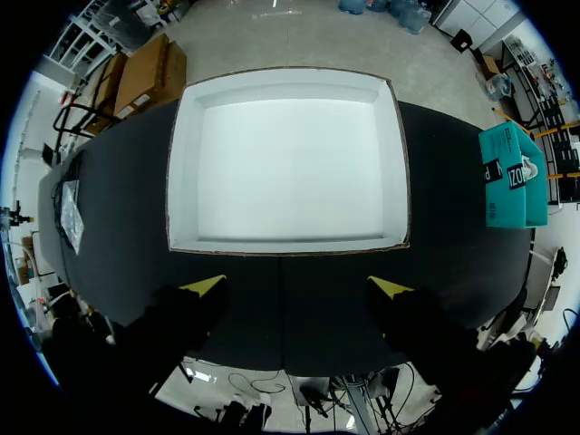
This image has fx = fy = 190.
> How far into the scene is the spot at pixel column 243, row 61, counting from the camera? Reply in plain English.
Close to 110.4 cm.
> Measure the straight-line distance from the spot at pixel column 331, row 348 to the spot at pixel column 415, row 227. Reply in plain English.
Somewhere around 33.6 cm.
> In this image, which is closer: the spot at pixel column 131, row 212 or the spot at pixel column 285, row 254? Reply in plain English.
The spot at pixel column 285, row 254 is the nearer one.
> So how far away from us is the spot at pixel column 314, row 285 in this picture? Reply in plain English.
Maybe 35.7 cm.
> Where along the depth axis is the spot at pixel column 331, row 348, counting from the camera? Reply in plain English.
Roughly 36.0 cm from the viewpoint.
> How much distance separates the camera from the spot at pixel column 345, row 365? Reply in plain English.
Approximately 36.1 cm.
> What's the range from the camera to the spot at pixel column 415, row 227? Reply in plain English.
Depth: 35.1 cm.
